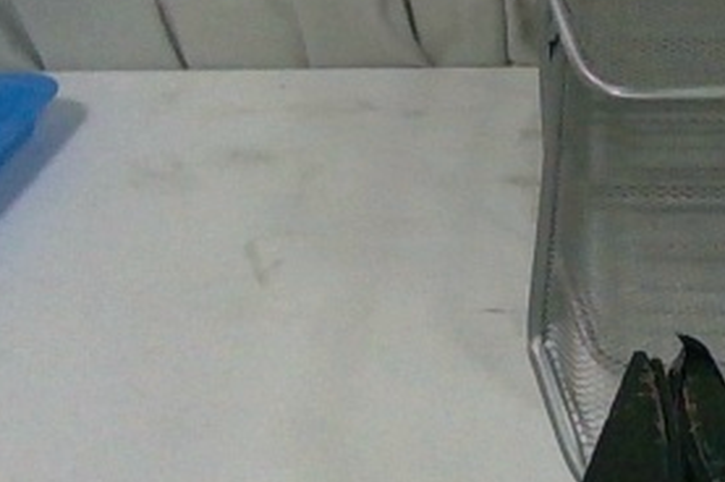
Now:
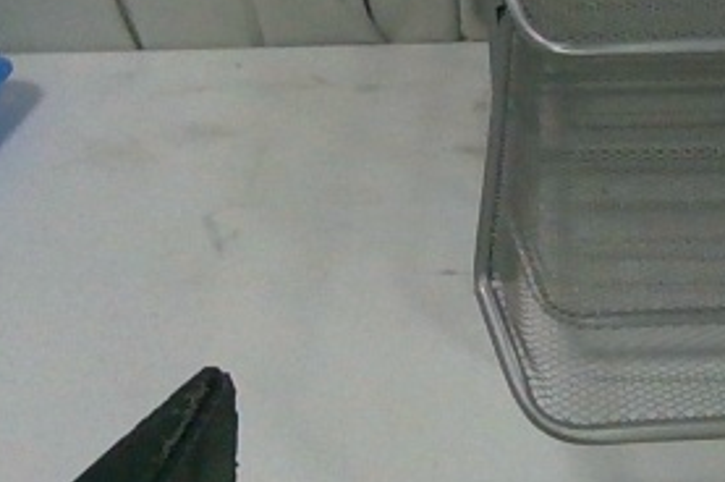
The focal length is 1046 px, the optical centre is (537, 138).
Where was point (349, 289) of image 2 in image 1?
[391, 325]
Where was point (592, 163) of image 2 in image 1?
[642, 198]
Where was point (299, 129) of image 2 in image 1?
[343, 155]
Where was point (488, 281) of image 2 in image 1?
[542, 334]
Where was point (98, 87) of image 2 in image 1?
[142, 107]
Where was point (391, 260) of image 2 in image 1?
[435, 295]
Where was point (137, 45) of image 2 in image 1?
[182, 65]
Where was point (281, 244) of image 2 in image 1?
[323, 276]
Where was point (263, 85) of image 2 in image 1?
[307, 108]
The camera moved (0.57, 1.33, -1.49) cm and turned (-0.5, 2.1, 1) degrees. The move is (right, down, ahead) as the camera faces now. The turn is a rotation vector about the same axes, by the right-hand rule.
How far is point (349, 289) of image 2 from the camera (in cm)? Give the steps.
Match in image 1: (391, 325)
Lens distortion: small
Corrected for the turn = (391, 325) rotated by (0.5, -2.1, -1) degrees = (355, 320)
Parallax in y = 320 - 289 = 31 px
Pixels from centre = 320 - 138 = 182 px
Depth = (focal length * move down - pixels from centre * move ahead) / parallax = (1046 * 1.33 - 182 * (-1.49)) / 31 = (1391.18 - (-271.18)) / 31 = 1662.36 / 31 = 53.6 cm
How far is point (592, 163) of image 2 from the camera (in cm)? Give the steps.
Match in image 1: (642, 198)
Lens distortion: small
Corrected for the turn = (642, 198) rotated by (0.5, -2.1, -1) degrees = (604, 187)
Parallax in y = 187 - 163 = 24 px
Pixels from centre = 187 - 138 = 49 px
Depth = (focal length * move down - pixels from centre * move ahead) / parallax = (1046 * 1.33 - 49 * (-1.49)) / 24 = (1391.18 - (-73.01)) / 24 = 1464.19 / 24 = 61.0 cm
